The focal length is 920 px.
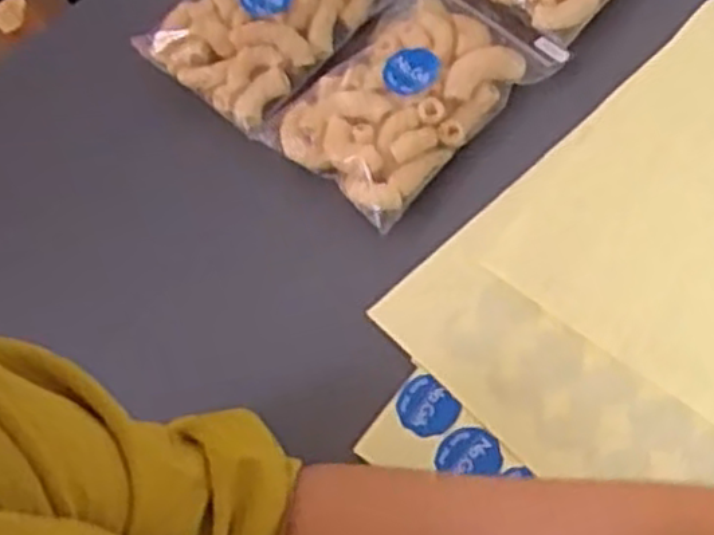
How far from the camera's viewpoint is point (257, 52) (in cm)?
50.7

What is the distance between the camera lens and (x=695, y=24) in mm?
484

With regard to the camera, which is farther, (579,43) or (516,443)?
(579,43)

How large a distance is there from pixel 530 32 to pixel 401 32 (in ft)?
0.224

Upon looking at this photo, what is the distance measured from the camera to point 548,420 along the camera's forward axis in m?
0.398

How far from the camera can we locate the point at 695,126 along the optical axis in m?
0.459

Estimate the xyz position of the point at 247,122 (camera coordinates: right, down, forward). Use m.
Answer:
(-0.054, -0.075, 0.503)

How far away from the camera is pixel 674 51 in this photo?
48.1cm

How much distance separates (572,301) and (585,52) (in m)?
0.142

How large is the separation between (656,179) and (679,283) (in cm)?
6.0

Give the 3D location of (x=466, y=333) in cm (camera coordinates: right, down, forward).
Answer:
(5.2, 3.1, 42.8)

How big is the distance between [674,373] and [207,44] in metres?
0.299

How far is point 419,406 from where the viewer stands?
0.418 m

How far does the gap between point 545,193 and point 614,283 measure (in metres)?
0.061

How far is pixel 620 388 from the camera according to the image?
0.397m

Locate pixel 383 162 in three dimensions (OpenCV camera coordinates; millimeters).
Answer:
(15, -52, 464)

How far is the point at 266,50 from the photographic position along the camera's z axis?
0.506 meters

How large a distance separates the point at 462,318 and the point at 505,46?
15.0 cm

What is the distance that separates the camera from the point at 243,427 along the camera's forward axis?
1.110 feet

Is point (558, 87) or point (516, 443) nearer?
point (516, 443)
